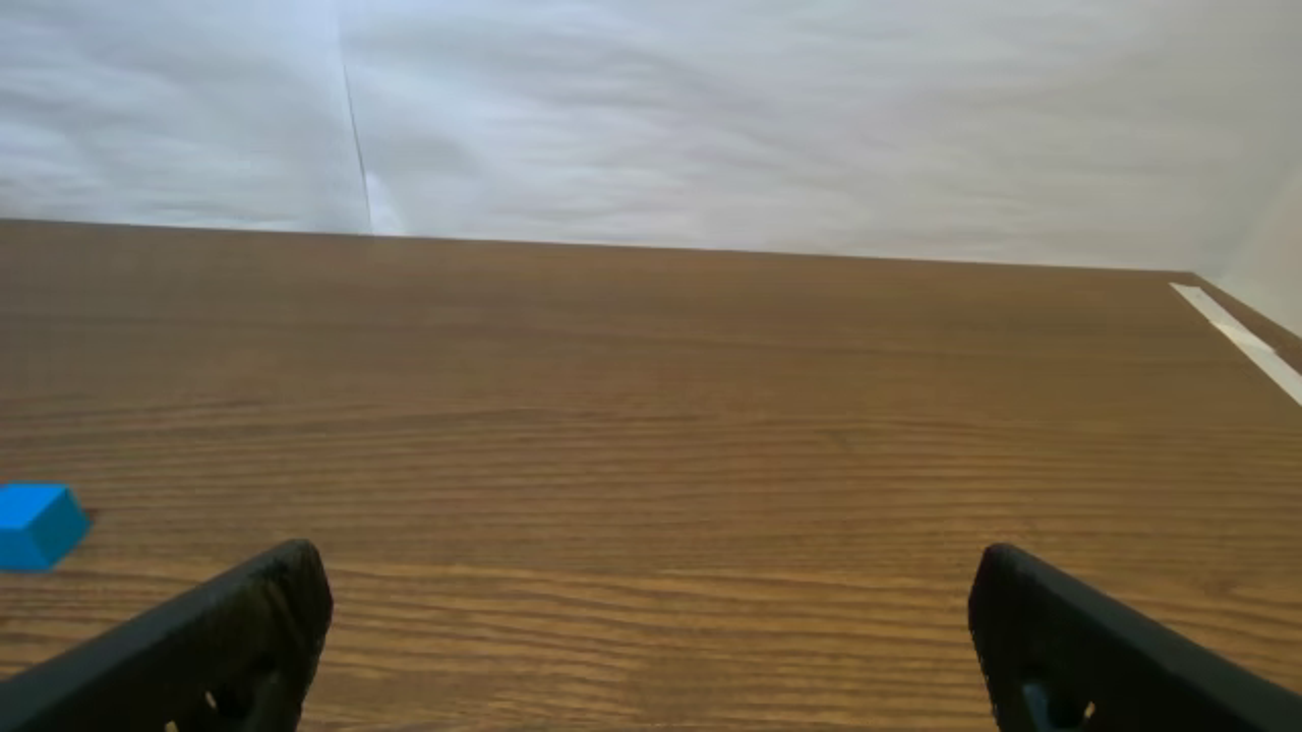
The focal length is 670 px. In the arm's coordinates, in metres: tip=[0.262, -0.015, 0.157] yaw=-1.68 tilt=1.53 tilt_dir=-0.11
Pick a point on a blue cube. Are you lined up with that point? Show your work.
Blue cube: pixel (43, 519)
Where the gripper would land if it went straight down: below the image
Gap right in the image ≈ -0.262 m
Gap up in the image ≈ 0.141 m
Image right, in the arm's axes = (cos(yaw), sin(yaw)) = (cos(-1.68), sin(-1.68)) = (-0.109, -0.994)
Image up, in the arm's axes = (-sin(yaw), cos(yaw)) = (0.994, -0.109)
Move = gap right × image right + gap up × image up = -0.262 × (-0.109, -0.994) + 0.141 × (0.994, -0.109) = (0.169, 0.245) m
Target = tip + move = (0.262, -0.015) + (0.169, 0.245) = (0.431, 0.230) m
Distance to move = √(0.169² + 0.245²) = 0.298 m
Lined up (within 0.02 m)? 0.298 ≥ 0.02, so no
